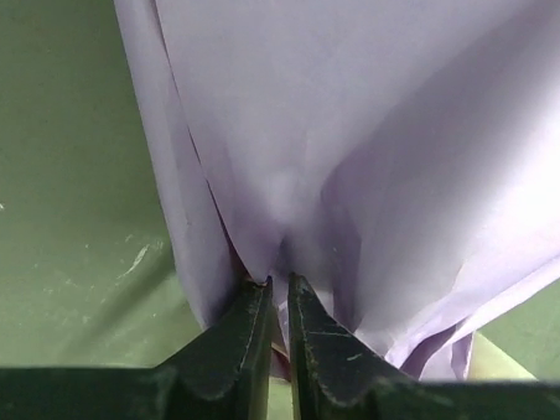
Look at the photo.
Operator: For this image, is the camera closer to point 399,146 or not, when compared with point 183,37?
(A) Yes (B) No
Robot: (B)
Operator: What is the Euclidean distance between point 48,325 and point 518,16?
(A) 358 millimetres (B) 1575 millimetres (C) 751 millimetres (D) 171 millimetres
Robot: (D)
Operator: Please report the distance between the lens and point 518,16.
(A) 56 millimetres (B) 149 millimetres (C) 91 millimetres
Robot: (B)
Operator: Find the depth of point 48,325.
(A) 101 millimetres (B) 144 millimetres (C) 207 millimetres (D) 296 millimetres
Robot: (B)
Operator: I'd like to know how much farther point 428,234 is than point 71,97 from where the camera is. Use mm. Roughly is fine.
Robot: 30 millimetres
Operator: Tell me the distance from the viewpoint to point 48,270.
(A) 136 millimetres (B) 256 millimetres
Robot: (A)
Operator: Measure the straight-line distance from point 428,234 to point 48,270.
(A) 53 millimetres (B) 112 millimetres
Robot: (B)
